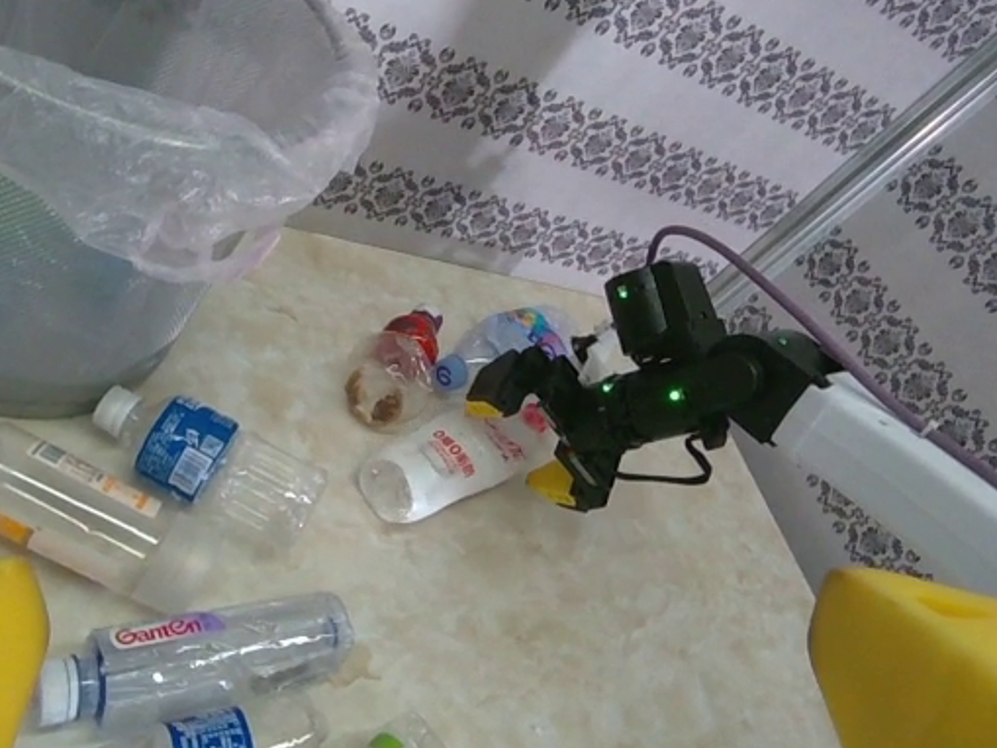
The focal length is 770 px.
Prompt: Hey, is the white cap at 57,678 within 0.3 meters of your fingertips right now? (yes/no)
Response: no

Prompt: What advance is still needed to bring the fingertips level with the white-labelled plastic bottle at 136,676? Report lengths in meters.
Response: about 0.217 meters

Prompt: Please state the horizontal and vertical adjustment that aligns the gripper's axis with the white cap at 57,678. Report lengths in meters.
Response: left: 0.193 meters / down: 0.271 meters

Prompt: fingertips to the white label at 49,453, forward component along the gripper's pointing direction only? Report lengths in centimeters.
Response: about 30.5 centimeters

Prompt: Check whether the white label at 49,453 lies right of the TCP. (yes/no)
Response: no

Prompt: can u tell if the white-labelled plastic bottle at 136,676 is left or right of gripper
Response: left

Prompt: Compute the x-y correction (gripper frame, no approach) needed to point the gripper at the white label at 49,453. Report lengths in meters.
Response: left: 0.225 meters / down: 0.199 meters

